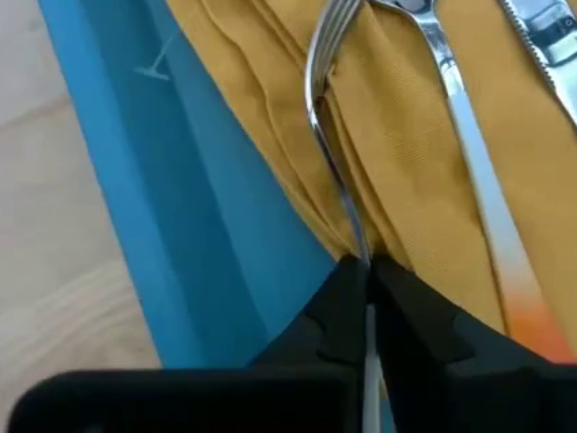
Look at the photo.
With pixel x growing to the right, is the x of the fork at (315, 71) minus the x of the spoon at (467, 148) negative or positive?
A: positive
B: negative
B
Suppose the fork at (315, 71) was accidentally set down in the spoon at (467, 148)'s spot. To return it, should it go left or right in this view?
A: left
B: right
A
